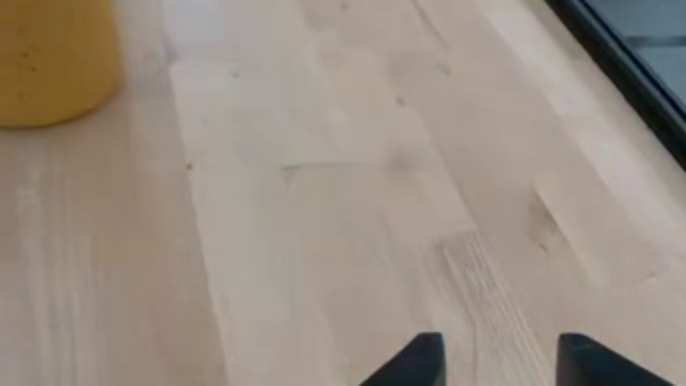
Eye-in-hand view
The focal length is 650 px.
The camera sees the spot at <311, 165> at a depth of 0.363 meters.
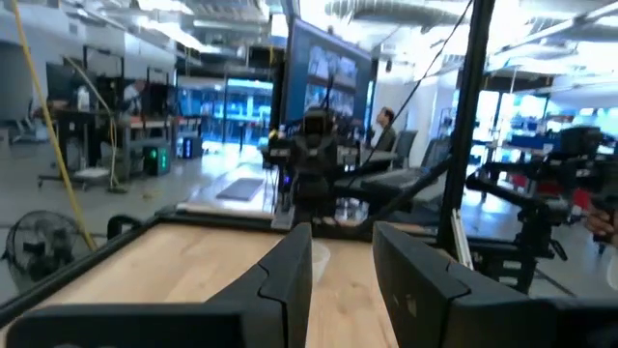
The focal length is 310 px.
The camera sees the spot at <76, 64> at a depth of 4.118 meters.
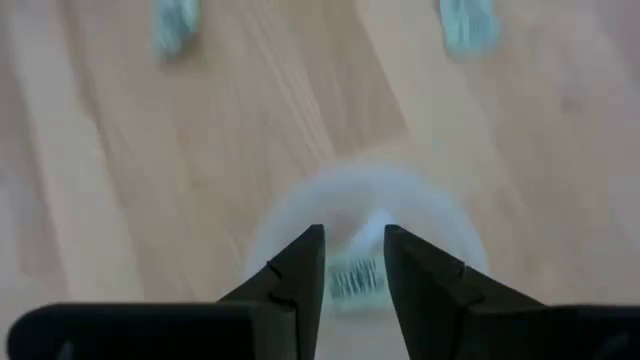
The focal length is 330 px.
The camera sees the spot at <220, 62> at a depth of 0.229 meters.
